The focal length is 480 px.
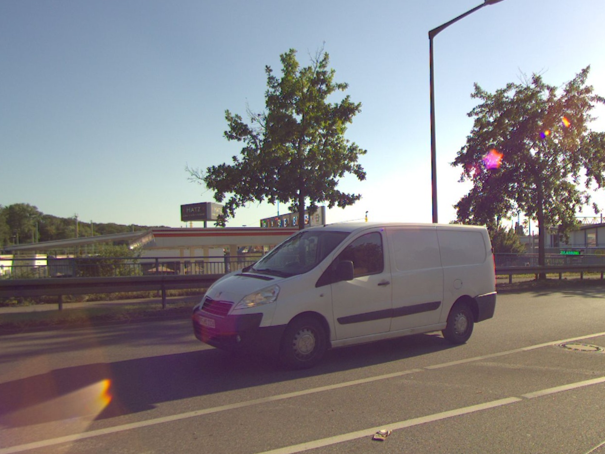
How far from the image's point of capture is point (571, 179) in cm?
2182

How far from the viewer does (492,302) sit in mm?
8205

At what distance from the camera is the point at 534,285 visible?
18.3 m

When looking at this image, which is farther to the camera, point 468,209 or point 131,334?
point 468,209

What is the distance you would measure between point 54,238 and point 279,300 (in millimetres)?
34878

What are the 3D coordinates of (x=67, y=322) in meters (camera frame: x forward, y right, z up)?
(8.77, -4.16, -1.65)

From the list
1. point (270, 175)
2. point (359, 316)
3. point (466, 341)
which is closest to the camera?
point (359, 316)

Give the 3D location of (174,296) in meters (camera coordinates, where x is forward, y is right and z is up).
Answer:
(13.50, -3.52, -1.85)

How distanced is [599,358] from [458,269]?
2.37 metres

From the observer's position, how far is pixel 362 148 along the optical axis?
14.0m

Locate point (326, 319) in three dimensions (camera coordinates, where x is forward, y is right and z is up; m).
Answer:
(6.25, 0.32, -1.16)

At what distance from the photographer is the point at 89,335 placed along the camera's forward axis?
25.8 feet

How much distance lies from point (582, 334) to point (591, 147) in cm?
1497

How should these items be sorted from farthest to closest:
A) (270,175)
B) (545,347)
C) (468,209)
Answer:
(468,209) > (270,175) > (545,347)

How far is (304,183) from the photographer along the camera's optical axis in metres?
13.0

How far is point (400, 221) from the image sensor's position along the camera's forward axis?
7917 mm

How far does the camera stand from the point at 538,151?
19349mm

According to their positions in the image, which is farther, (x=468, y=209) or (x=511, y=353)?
(x=468, y=209)

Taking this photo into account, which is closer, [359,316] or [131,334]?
[359,316]

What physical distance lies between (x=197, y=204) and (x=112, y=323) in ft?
88.1

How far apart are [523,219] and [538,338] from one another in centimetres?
1736

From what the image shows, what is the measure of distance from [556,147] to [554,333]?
1533 cm

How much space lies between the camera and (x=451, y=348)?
720 cm
